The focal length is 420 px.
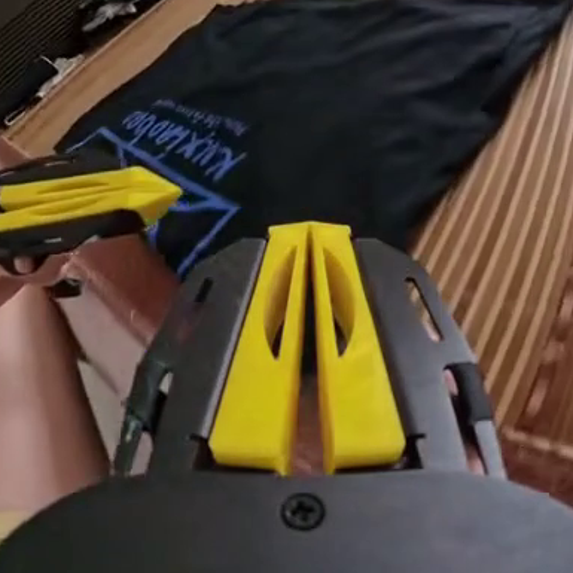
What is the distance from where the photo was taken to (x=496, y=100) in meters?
0.32

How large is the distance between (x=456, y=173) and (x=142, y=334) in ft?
1.04

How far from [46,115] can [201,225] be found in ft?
3.13

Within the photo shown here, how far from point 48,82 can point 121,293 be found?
4.260 feet

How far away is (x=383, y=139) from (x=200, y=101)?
339 millimetres

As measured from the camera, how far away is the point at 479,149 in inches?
12.36

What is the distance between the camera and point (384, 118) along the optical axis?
0.38 metres

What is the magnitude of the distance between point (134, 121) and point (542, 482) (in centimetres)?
71.6

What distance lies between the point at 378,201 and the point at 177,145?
0.32 meters

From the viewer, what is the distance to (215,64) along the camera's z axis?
63.0 cm

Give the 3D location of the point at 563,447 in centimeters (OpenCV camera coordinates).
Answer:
(14.1, 9.3, 19.0)

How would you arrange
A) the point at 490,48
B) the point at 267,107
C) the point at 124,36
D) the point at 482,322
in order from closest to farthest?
the point at 482,322 < the point at 490,48 < the point at 267,107 < the point at 124,36

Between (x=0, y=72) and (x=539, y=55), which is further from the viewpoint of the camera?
(x=0, y=72)

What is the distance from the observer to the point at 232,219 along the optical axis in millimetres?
407

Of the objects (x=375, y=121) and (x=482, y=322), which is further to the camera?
(x=375, y=121)

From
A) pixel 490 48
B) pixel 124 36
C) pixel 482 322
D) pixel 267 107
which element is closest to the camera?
pixel 482 322

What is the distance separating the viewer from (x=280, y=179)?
40.5 centimetres

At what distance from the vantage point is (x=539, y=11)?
1.173ft

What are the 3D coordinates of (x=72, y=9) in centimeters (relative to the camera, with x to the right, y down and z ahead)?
(-104.6, -122.4, 153.2)

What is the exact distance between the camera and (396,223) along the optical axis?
0.31 meters

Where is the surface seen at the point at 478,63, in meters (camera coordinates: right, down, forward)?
(0.193, -0.213, 0.347)

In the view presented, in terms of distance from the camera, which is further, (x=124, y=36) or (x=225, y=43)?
(x=124, y=36)

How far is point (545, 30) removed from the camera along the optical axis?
0.34 meters
